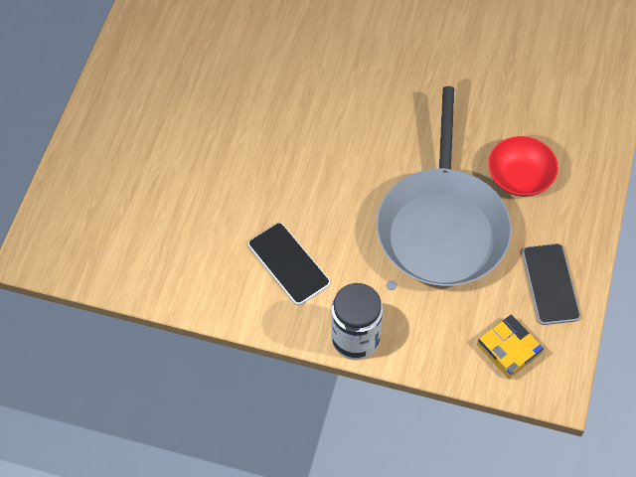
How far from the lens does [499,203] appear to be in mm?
2191

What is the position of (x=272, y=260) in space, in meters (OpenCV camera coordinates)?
(-0.081, 0.040, 2.171)

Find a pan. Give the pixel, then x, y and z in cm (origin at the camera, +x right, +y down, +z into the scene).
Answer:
(443, 220), at (22.9, -3.3, 221.6)

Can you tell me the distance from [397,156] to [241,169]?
29.2 centimetres

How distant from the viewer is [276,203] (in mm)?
2239

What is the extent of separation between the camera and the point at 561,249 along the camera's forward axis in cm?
218.0

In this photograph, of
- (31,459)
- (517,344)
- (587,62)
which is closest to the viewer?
(517,344)

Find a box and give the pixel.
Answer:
(510, 346)

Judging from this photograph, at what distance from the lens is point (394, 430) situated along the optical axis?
3.02 metres

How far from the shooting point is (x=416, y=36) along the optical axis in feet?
7.96

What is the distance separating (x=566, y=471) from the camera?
2964 mm

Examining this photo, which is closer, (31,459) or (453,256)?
(453,256)

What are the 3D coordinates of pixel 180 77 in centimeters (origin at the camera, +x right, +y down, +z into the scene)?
(-26.9, -31.5, 238.0)

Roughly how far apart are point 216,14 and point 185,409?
3.500 ft

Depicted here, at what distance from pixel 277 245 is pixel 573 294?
53.0cm

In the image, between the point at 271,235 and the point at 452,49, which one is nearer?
the point at 271,235

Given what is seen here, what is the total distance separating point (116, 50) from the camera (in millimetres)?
2412

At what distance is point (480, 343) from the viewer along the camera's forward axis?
2.08 meters

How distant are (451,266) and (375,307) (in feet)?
0.79
